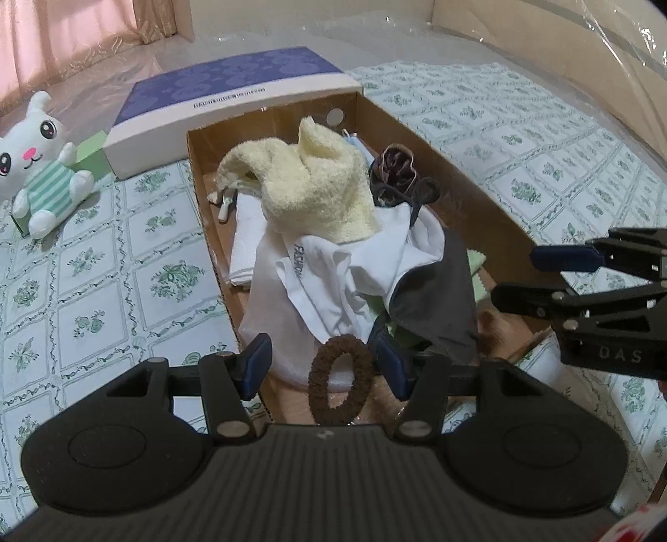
Of the box at [209, 234] and the bedspread at [104, 292], which sits deeper in the scene?

The bedspread.

Of the spot at pixel [274, 21] and the towel at [317, 192], which sits deeper in the scene?

The spot at pixel [274, 21].

Of the spot at pixel [407, 41] and the spot at pixel [308, 101], which sits deeper in the scene?

The spot at pixel [407, 41].

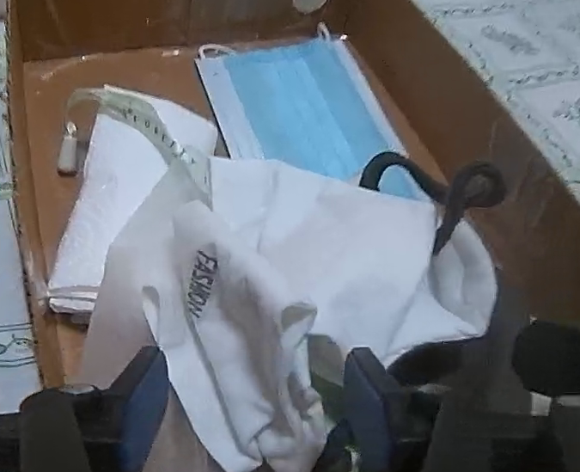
Of the blue face mask at [302, 108] and the brown cardboard box at [535, 165], which sits deeper in the scene?

The blue face mask.

Of the white cloth at [320, 252] and the spot at pixel [313, 154], which sits deeper in the scene?

The spot at pixel [313, 154].

Of the spot at pixel [503, 58] and the spot at pixel [377, 24], which sits deeper in the scene?

The spot at pixel [503, 58].

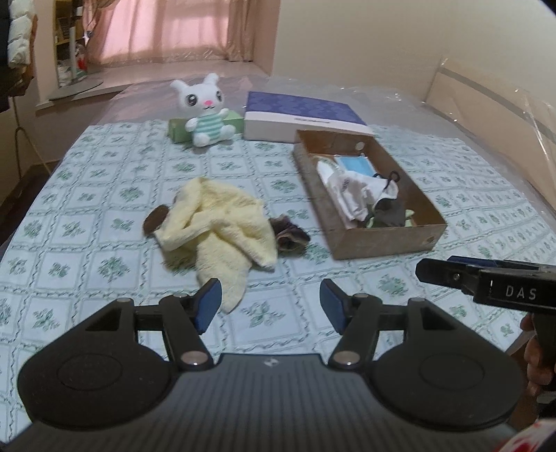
Of the green rectangular box at [179, 130] and the crumpled pale yellow fluffy towel at [215, 226], which sits deeper in the scene?

The green rectangular box.

Of the small dark brownish-purple bunched-up cloth at [290, 231] and the green striped shirt at [210, 128], which sits deeper in the scene?

The green striped shirt.

Of the open brown cardboard box at [386, 243] and the flat purple-and-white patterned box at [302, 116], which sits deeper in the scene?

The flat purple-and-white patterned box.

